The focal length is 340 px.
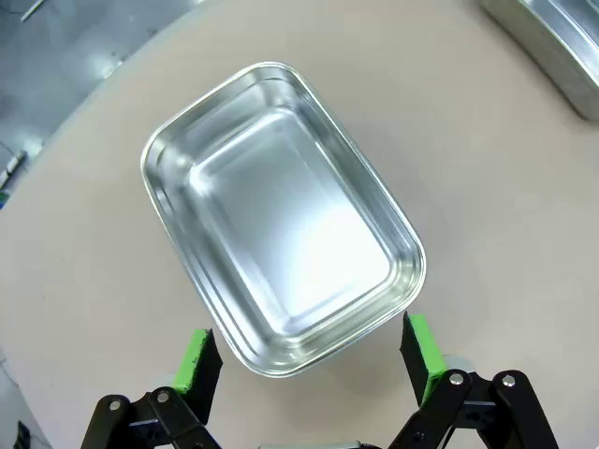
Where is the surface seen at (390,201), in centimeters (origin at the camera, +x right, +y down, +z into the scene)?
(5.2, -1.6, 19.3)

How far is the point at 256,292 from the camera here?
0.250 meters

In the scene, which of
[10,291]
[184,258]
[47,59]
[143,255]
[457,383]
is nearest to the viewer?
[457,383]

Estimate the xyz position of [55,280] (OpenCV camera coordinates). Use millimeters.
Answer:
(-248, 51, 280)

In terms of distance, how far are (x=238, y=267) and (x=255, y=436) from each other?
0.139m

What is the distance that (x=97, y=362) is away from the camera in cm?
26.3

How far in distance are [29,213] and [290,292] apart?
1.013 ft

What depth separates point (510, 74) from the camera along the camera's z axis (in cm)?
24.5

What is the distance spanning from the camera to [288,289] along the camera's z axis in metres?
0.248

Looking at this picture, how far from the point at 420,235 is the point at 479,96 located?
0.134m

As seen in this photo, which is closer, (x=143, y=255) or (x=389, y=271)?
(x=389, y=271)

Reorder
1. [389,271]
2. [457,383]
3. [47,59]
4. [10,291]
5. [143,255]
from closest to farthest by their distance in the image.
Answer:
[457,383], [389,271], [143,255], [10,291], [47,59]

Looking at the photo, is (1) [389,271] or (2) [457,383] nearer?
(2) [457,383]

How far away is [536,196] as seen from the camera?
9.08 inches

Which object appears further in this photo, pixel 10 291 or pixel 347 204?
pixel 10 291

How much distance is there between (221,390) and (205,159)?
0.617 feet

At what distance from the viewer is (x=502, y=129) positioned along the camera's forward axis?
0.241m

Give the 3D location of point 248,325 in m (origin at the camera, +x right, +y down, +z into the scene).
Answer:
(-0.037, 0.069, 0.235)

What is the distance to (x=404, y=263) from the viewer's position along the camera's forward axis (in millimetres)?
228

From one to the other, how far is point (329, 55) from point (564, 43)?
8.45 inches

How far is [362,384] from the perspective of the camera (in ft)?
0.762

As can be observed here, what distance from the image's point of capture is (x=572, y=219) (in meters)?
0.223

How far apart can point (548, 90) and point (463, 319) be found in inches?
8.92
